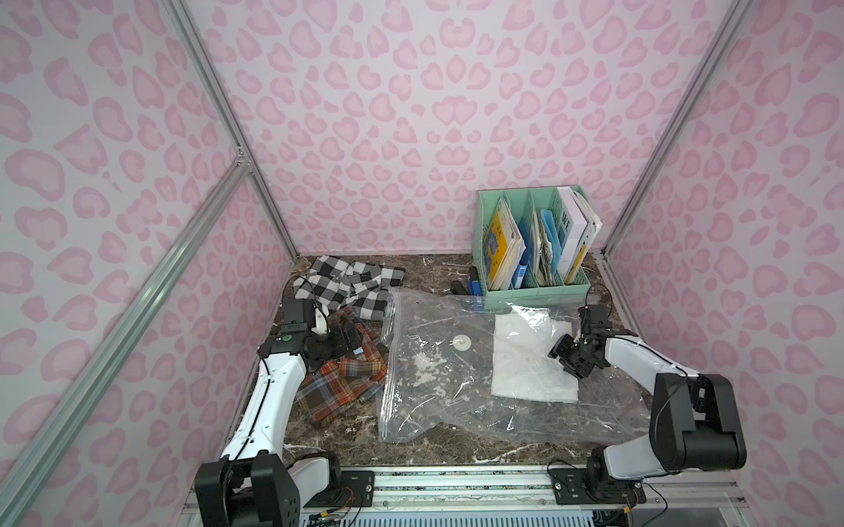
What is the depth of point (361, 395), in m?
0.86
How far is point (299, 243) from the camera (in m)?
1.25
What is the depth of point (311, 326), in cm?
66.7
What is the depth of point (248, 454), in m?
0.41
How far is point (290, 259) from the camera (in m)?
1.26
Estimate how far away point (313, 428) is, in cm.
83.8
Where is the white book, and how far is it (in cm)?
(572, 249), 101.1 cm
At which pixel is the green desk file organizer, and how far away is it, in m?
(527, 243), 0.894 m
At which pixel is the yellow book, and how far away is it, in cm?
(504, 245), 95.7 cm
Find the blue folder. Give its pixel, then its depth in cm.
(550, 231), 94.6 cm
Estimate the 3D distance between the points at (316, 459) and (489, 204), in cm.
84.0
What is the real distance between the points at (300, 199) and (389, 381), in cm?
68.2
